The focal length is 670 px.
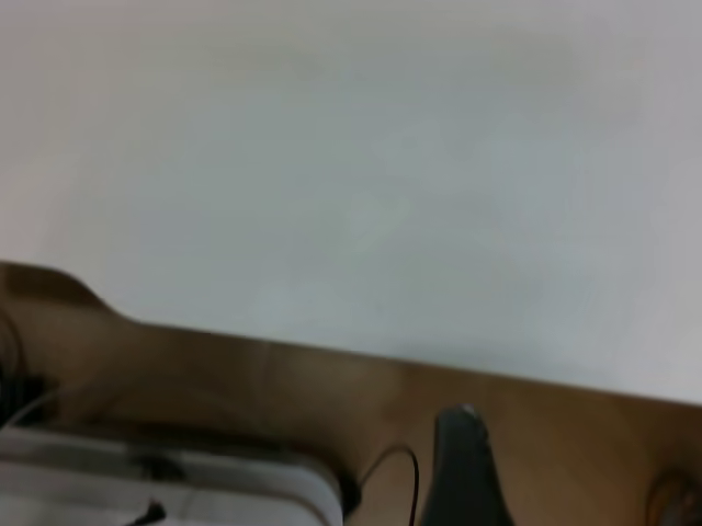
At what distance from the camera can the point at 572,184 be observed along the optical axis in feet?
1.414

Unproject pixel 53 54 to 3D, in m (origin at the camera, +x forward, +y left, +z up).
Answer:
(0.438, 0.190, 0.140)

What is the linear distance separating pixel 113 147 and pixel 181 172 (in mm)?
47

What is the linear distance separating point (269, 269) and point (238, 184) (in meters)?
0.059

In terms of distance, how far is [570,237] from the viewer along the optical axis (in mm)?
429

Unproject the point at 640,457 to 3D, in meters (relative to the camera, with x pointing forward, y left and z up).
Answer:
(0.648, -0.284, -0.182)

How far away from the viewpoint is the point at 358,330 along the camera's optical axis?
425 millimetres

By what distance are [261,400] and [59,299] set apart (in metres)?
0.224

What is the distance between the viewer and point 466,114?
0.434m

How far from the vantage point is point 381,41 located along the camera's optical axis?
0.437 metres

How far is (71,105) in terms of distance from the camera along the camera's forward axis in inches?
17.16

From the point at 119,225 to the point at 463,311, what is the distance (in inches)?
8.96

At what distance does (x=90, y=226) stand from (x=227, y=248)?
89 millimetres

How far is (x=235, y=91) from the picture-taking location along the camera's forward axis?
43.6 cm

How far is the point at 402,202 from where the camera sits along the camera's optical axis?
0.431 metres

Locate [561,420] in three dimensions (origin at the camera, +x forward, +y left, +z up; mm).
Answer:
(650, -209, -147)

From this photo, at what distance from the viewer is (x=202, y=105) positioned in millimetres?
436

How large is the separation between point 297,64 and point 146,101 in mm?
101
